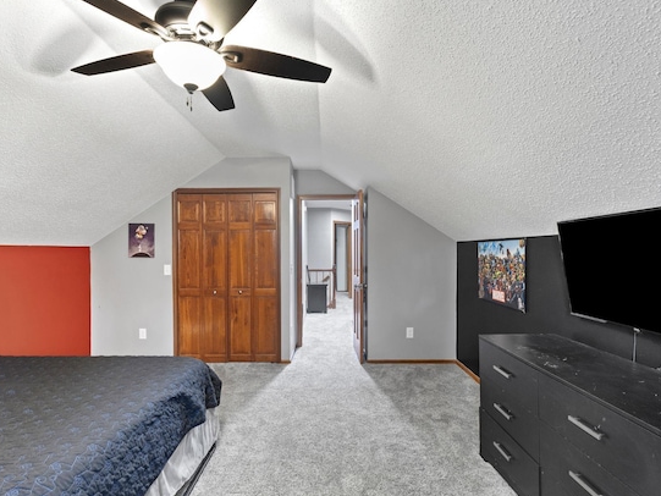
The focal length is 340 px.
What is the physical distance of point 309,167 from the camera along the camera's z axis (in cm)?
452

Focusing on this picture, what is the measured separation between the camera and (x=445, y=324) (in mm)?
4192

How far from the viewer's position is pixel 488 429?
2.21 meters

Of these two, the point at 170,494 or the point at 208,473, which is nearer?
the point at 170,494

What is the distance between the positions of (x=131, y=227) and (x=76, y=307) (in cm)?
107

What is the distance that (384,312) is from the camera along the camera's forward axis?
4.17 metres

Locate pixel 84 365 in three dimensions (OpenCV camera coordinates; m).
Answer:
(-1.53, 0.73, 2.08)

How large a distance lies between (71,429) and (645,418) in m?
2.12

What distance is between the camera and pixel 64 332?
3632 mm

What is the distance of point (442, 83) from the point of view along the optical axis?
1634mm

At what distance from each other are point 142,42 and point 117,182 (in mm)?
1697

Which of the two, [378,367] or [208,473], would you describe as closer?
[208,473]

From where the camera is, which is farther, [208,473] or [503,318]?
[503,318]

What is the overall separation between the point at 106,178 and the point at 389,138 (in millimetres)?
2534

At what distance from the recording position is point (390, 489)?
1.99 m

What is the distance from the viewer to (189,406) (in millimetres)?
1931

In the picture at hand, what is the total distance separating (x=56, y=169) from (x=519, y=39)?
9.99ft

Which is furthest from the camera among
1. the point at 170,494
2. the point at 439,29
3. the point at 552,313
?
the point at 552,313

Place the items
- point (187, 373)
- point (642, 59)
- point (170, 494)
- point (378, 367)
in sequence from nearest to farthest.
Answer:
point (642, 59) < point (170, 494) < point (187, 373) < point (378, 367)

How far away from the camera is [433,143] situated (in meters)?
2.21

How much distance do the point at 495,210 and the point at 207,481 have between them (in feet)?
8.58

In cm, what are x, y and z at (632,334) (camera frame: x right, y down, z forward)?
(154, 44, 183)

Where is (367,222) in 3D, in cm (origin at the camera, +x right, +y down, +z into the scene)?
(44, -30, 420)
